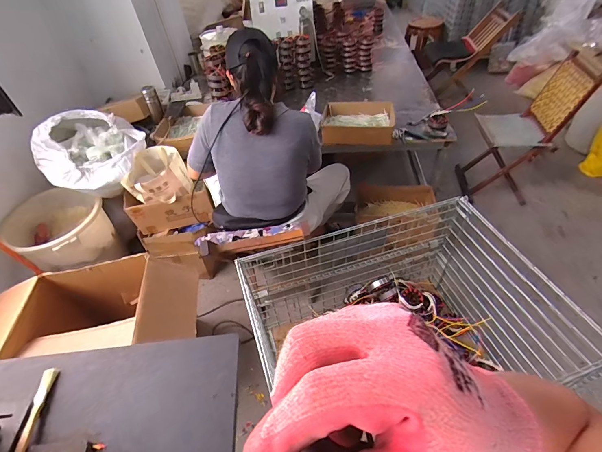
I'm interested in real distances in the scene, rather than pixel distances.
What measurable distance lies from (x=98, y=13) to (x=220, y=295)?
161.0cm

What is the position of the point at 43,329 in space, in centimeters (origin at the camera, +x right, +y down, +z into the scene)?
(-89.8, 36.0, 111.7)

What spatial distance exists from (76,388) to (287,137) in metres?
0.805

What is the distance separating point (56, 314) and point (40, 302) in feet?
0.220

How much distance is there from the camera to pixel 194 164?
109.7 cm

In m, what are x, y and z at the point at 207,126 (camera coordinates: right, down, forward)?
(-0.296, -0.314, 1.015)

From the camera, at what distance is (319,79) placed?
6.705ft

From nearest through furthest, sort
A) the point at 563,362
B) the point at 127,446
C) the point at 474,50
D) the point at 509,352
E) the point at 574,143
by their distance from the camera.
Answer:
the point at 127,446 < the point at 563,362 < the point at 509,352 < the point at 574,143 < the point at 474,50

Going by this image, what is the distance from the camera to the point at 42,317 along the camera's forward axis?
1116 mm

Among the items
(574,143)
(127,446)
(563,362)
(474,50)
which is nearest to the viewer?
(127,446)

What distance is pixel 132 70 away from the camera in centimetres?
187.3

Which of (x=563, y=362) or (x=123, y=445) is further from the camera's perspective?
(x=563, y=362)

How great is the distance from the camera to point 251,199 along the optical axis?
112.1 centimetres

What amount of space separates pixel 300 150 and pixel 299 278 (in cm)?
45.4

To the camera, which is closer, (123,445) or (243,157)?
(123,445)

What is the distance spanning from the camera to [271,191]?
109.7cm

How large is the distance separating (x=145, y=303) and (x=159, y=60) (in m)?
1.498

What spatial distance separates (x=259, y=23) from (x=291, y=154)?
1319 mm

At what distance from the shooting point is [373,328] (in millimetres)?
132

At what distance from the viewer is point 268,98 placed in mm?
965

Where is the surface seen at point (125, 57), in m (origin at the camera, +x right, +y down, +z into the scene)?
(-1.003, -0.961, 1.829)

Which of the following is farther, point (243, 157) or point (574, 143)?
point (574, 143)

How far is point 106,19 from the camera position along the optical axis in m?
1.702
